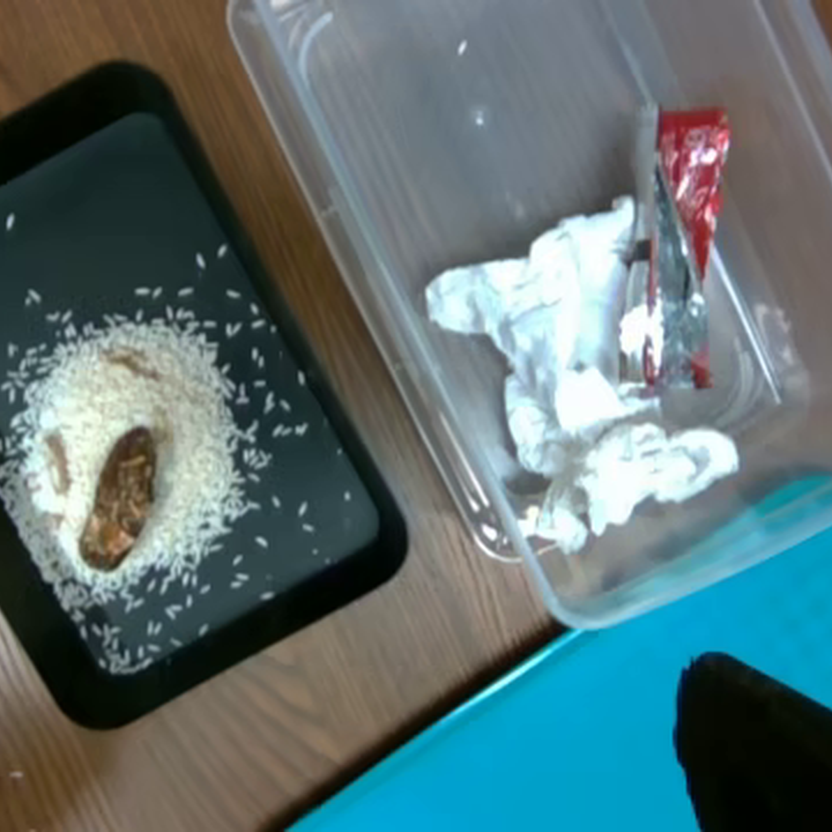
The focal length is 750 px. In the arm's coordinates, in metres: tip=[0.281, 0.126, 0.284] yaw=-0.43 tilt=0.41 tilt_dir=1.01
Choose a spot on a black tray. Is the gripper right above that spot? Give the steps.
Black tray: pixel (86, 165)
Where the gripper would land: (289, 456)
Gap right in the picture ≈ -0.101 m
Gap up in the picture ≈ 0.143 m
Picture right, in the arm's axes = (cos(yaw), sin(yaw)) = (cos(-0.43), sin(-0.43)) = (0.909, -0.417)
Picture up, in the arm's axes = (-sin(yaw), cos(yaw)) = (0.417, 0.909)
Move = gap right * picture right + gap up * picture up = -0.101 * (0.909, -0.417) + 0.143 * (0.417, 0.909) = (-0.032, 0.172) m
Target = tip + move = (0.281, 0.126) + (-0.032, 0.172) = (0.249, 0.298) m
Distance to move = sqrt((-0.032)^2 + 0.172^2) = 0.175 m
Lined up (within 0.02 m)? 0.175 >= 0.02, so no
